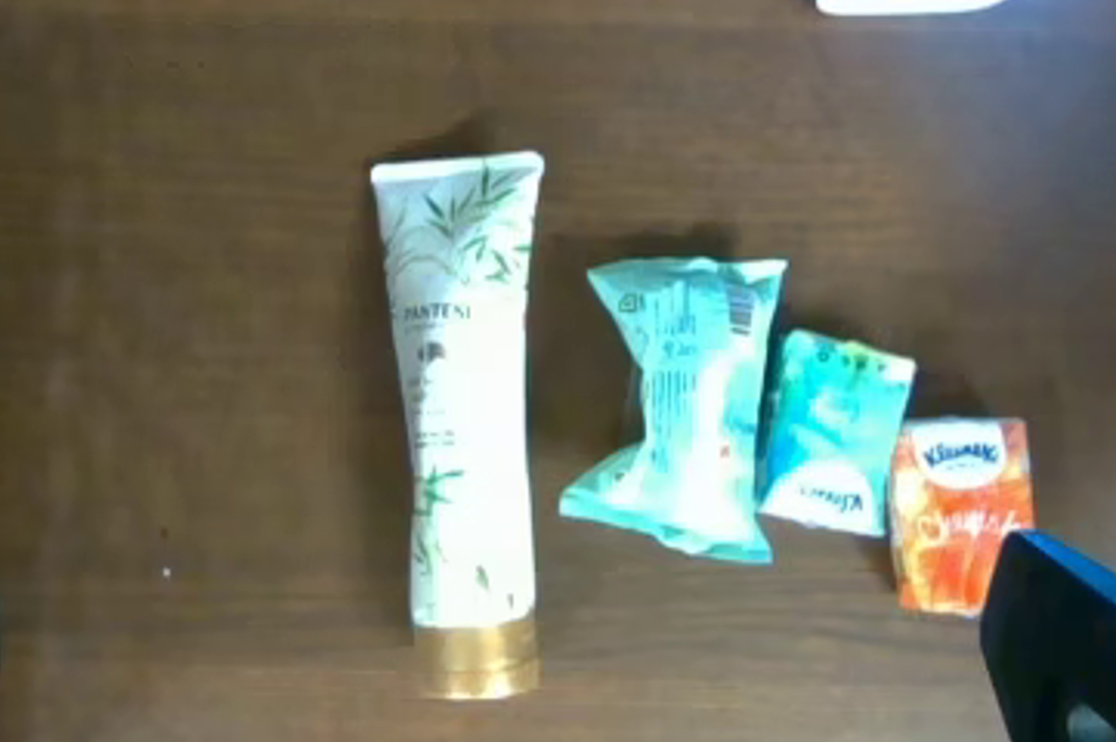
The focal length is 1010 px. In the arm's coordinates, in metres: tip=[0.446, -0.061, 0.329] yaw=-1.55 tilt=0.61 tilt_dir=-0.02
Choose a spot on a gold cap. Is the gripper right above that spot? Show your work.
Gold cap: at (477, 660)
Going straight down, the gripper lands at: (476, 441)
Error right in the image ~ 0.001 m
Error up in the image ~ -0.081 m
Image right, in the arm's axes = (cos(yaw), sin(yaw)) = (cos(-1.55), sin(-1.55)) = (0.021, -1.000)
Image up, in the arm's axes = (-sin(yaw), cos(yaw)) = (1.000, 0.021)
Move = error right * image right + error up * image up = 0.001 * (0.021, -1.000) + (-0.081) * (1.000, 0.021) = (-0.081, -0.003) m
New position = tip + move = (0.446, -0.061) + (-0.081, -0.003) = (0.365, -0.064) m
Distance to move = sqrt((-0.081)**2 + (-0.003)**2) = 0.081 m
Lined up (within 0.02 m)? 0.081 >= 0.02, so no
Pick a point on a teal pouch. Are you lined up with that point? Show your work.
Teal pouch: at (669, 490)
Going straight down, the gripper lands at: (476, 441)
Error right in the image ~ 0.074 m
Error up in the image ~ -0.019 m
Image right, in the arm's axes = (cos(yaw), sin(yaw)) = (cos(-1.55), sin(-1.55)) = (0.021, -1.000)
Image up, in the arm's axes = (-sin(yaw), cos(yaw)) = (1.000, 0.021)
Move = error right * image right + error up * image up = 0.074 * (0.021, -1.000) + (-0.019) * (1.000, 0.021) = (-0.017, -0.074) m
New position = tip + move = (0.446, -0.061) + (-0.017, -0.074) = (0.429, -0.135) m
Distance to move = sqrt((-0.017)**2 + (-0.074)**2) = 0.076 m
Lined up (within 0.02 m)? 0.076 >= 0.02, so no
